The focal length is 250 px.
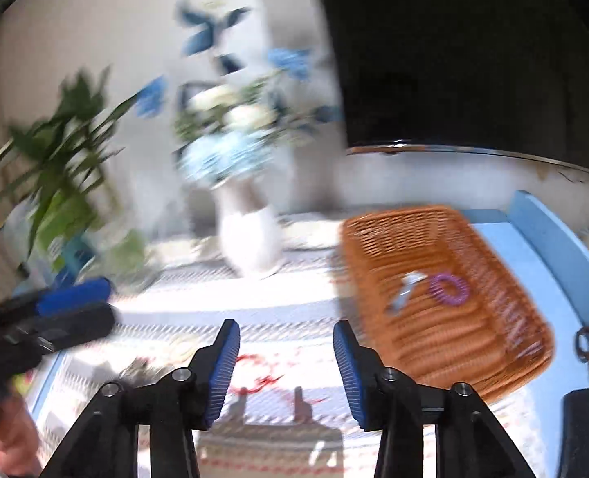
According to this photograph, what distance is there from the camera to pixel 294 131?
35.6cm

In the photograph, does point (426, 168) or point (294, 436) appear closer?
point (294, 436)

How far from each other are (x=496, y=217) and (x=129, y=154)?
2.638ft

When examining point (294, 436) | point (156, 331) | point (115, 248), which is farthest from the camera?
point (115, 248)

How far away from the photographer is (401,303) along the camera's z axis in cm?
26.4

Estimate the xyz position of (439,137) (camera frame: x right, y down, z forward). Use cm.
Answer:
(19.9, -14.4, 28.7)

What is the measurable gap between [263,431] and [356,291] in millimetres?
174

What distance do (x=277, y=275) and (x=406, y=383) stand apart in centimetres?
32.8

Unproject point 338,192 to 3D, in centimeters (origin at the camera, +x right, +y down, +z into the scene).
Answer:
(8.3, -8.8, 46.6)

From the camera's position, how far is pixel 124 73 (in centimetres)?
34.5

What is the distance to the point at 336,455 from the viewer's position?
0.531 ft

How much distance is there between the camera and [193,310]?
0.36 m

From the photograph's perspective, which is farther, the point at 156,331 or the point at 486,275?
the point at 156,331

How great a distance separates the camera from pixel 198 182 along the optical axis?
28.8 centimetres

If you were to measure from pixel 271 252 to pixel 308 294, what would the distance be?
80 millimetres

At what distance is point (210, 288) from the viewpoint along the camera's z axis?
391mm

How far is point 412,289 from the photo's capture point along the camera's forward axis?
279 millimetres

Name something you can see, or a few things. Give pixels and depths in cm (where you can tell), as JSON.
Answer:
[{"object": "green leafy plant", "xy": [61, 161]}, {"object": "striped woven cloth", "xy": [277, 320], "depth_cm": 31.4}, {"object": "pale translucent hair clip", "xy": [406, 291], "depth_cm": 27.5}, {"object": "light blue tray", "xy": [539, 242]}, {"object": "rectangular orange wicker basket", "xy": [498, 340], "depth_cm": 19.6}, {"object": "purple spiral coil hair tie", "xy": [449, 289]}]
